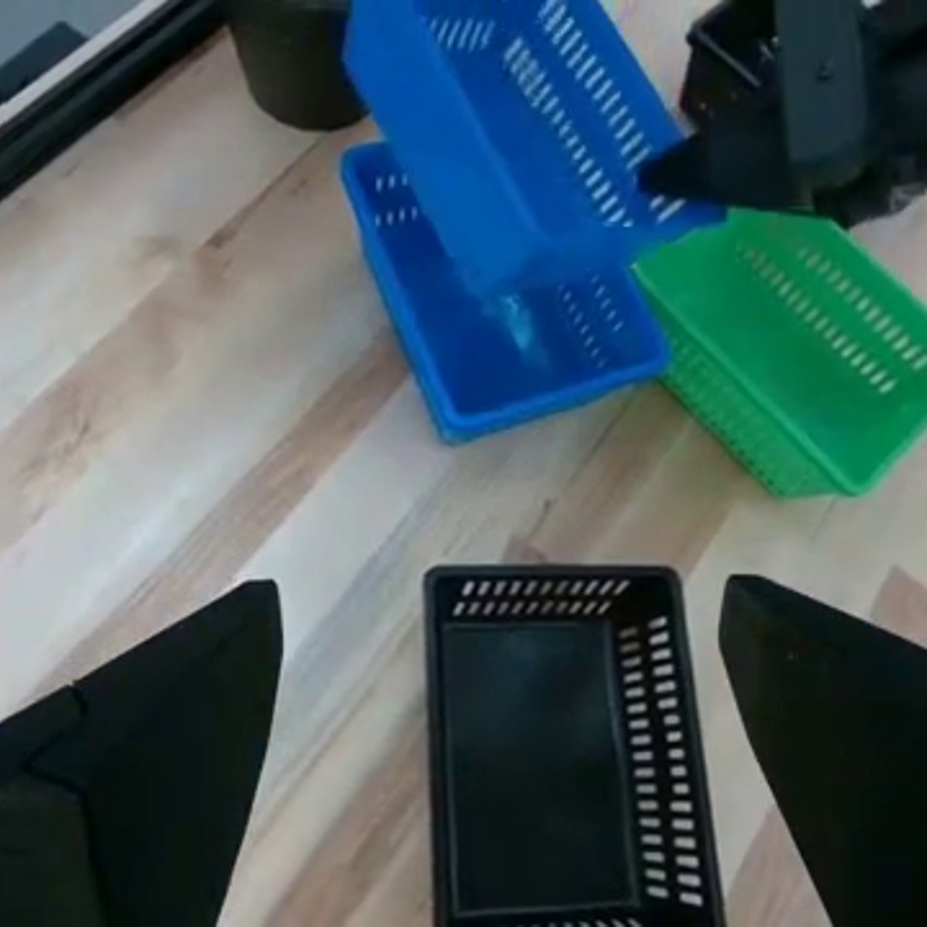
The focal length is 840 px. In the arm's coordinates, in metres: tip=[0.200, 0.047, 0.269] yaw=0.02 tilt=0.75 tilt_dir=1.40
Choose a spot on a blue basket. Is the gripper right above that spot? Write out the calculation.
Blue basket: pixel (516, 356)
Going straight down, the gripper lands at: (341, 751)
Error right in the image: about 0.083 m
Error up in the image: about 0.196 m
Image right, in the arm's axes = (cos(yaw), sin(yaw)) = (cos(0.02), sin(0.02)) = (1.000, 0.020)
Image up, in the arm's axes = (-sin(yaw), cos(yaw)) = (-0.020, 1.000)
Move = error right * image right + error up * image up = 0.083 * (1.000, 0.020) + 0.196 * (-0.020, 1.000) = (0.079, 0.198) m
Target = tip + move = (0.200, 0.047) + (0.079, 0.198) = (0.279, 0.245) m
Length of the move = sqrt(0.079^2 + 0.198^2) = 0.213 m
Lined up (within 0.02 m)? 0.213 >= 0.02, so no
